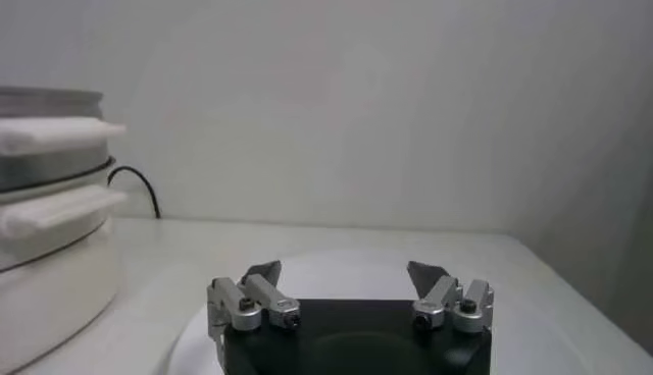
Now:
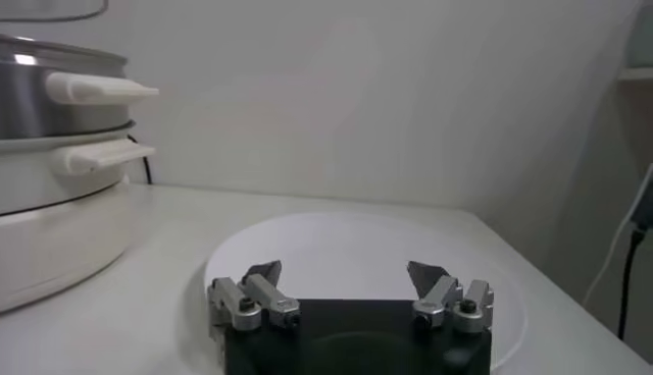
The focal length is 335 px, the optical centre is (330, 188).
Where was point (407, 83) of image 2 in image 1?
[428, 93]
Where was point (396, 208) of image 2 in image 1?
[422, 235]
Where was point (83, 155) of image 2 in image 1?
[22, 215]
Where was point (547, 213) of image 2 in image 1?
[608, 236]
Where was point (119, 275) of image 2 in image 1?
[91, 342]
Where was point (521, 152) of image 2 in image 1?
[572, 165]
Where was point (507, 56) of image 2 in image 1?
[548, 54]
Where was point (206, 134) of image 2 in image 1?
[211, 161]
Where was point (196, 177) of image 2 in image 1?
[203, 208]
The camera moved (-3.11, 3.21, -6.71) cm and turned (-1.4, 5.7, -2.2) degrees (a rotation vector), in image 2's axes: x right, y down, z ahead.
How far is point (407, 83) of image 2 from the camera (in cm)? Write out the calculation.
In image 1: (428, 93)
Lens distortion: small
With the camera's turn undone = (428, 93) rotated by (1.4, -5.7, 2.2) degrees = (397, 90)
Shift in x = 397 - 407 = -10 px
Pixels from centre = 397 - 330 = 67 px
Depth = (focal length · move right - pixels from centre · move ahead) / shift = (335 · (-3.11) - 67 · (-6.71)) / (-10) = (-1041.85 - (-449.57)) / (-10) = -592.28 / (-10) = 59.2 cm
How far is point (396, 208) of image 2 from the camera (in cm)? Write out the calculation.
In image 1: (422, 235)
Lens distortion: small
With the camera's turn undone = (422, 235) rotated by (1.4, -5.7, 2.2) degrees = (385, 229)
Shift in y = 229 - 208 = 21 px
Pixels from centre = 229 - 188 = 41 px
Depth = (focal length · move down - pixels from centre · move ahead) / shift = (335 · 3.21 - 41 · (-6.71)) / 21 = (1075.35 - (-275.11)) / 21 = 1350.46 / 21 = 64.3 cm
